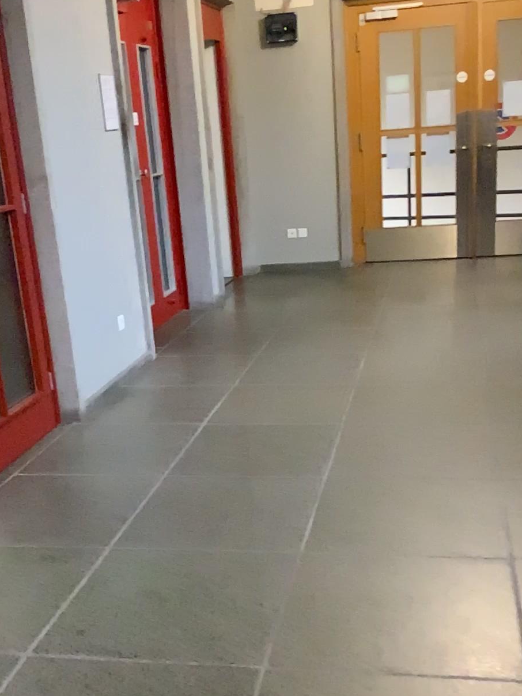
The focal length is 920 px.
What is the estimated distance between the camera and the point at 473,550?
301 cm

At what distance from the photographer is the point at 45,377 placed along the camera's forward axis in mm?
4482

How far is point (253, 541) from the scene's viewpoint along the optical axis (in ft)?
10.4

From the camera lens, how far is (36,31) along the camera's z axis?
444 centimetres

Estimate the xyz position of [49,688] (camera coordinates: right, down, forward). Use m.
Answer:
(-0.56, 0.90, 2.39)

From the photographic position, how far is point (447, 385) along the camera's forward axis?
4759 mm

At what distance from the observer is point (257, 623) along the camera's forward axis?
2.64 m

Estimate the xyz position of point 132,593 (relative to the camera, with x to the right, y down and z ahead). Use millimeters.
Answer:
(-408, 776, 2867)

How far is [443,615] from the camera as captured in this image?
8.61 feet

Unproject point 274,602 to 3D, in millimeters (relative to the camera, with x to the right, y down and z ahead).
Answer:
(41, 773, 2754)

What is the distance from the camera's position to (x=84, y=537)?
331 cm

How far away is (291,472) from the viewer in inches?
149
